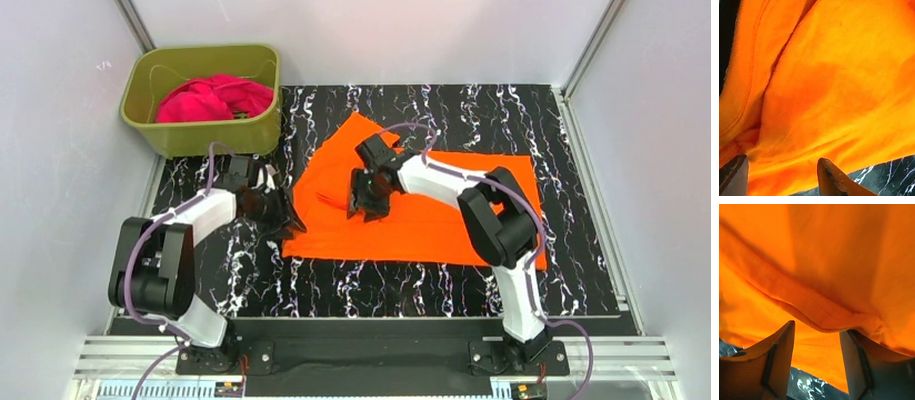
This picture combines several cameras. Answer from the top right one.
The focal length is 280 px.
What's the z-distance of the orange t-shirt at pixel (x=843, y=81) from the camera? Around 17.4 cm.
What is the distance between the camera and the surface at (x=810, y=54)? Close to 15.1 cm.
Please tell me the depth of the surface at (x=780, y=141) as seen from the camera. Somewhere near 15.9 cm.
